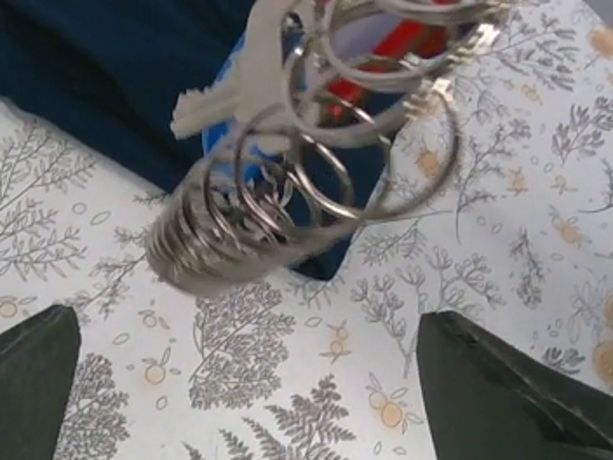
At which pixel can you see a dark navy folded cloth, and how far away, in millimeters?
[110,6], 353 millimeters

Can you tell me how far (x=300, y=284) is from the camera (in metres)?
0.360

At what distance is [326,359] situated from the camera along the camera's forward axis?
345mm

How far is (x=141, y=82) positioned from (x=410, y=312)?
0.620ft

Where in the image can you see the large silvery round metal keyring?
[302,155]

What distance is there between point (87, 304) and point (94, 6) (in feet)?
0.510

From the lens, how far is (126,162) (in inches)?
13.52

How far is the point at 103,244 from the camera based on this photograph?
1.068 ft

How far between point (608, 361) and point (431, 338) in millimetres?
324

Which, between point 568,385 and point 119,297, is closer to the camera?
point 568,385

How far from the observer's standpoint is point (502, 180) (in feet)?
1.503

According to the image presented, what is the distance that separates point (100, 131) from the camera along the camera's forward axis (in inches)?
13.43

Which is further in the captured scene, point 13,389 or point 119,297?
point 119,297

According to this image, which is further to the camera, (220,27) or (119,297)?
(220,27)

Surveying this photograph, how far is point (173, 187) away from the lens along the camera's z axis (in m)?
0.347

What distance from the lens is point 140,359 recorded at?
30.7 centimetres

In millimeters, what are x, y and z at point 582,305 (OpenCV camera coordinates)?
(172, 48, 434)

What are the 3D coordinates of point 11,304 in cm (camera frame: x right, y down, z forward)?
(-13.3, 3.3, 29.5)

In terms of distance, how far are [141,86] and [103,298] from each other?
0.358ft
